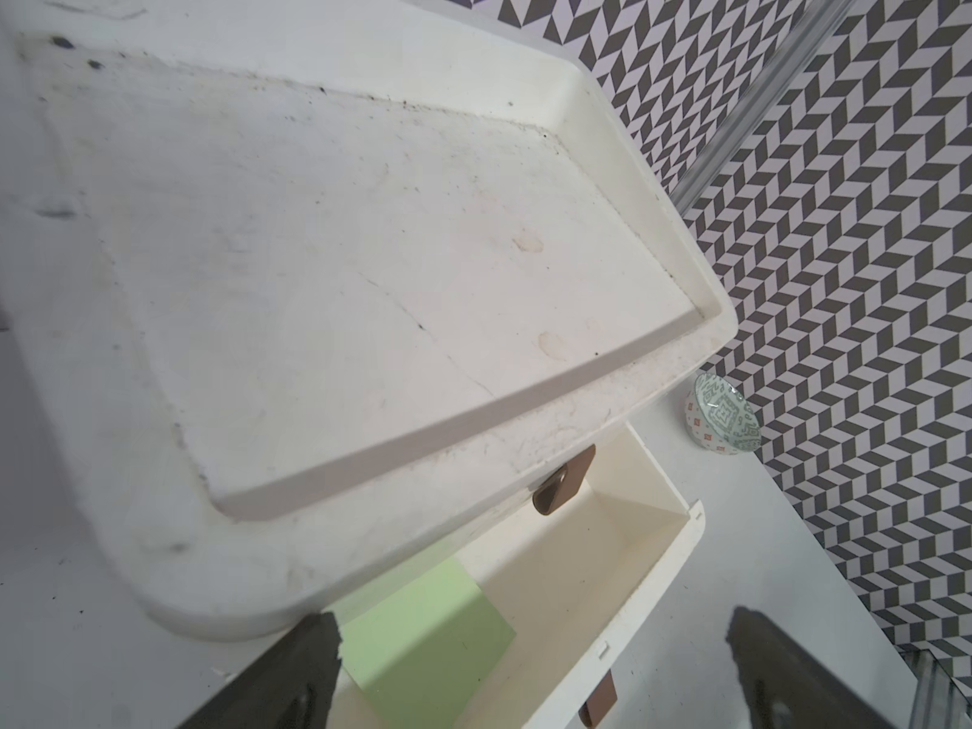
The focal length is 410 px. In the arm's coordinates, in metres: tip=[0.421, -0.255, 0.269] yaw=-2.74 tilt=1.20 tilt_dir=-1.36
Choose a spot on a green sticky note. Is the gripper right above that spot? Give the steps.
Green sticky note: pixel (428, 636)
Spot straight below the gripper: (381, 693)
Gap right in the image ≈ 0.021 m
Gap up in the image ≈ 0.025 m
Image right, in the arm's axes = (cos(yaw), sin(yaw)) = (cos(-2.74), sin(-2.74)) = (-0.920, -0.391)
Image up, in the arm's axes = (-sin(yaw), cos(yaw)) = (0.391, -0.920)
Move = gap right × image right + gap up × image up = 0.021 × (-0.920, -0.391) + 0.025 × (0.391, -0.920) = (-0.010, -0.031) m
New position = tip + move = (0.421, -0.255) + (-0.010, -0.031) = (0.411, -0.286) m
Distance to move = √((-0.010)² + (-0.031)²) = 0.033 m
Lined up (within 0.02 m)? 0.033 ≥ 0.02, so no
